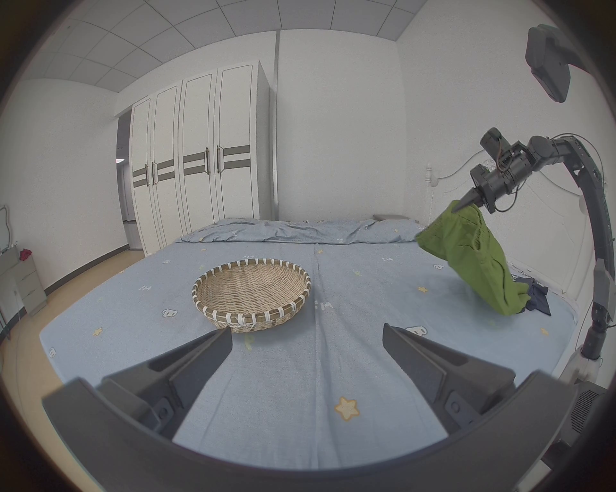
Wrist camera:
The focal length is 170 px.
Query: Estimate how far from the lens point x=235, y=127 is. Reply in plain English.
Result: Roughly 45.1 inches.
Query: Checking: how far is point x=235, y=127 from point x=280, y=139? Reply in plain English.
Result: About 24.0 inches.
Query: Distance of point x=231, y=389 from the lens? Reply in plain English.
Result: Close to 7.7 inches.
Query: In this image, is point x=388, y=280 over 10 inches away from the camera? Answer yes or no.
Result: Yes
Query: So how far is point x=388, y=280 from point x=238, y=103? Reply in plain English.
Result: Approximately 65.5 inches.
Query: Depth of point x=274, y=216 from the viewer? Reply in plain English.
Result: I'd estimate 74.9 inches.
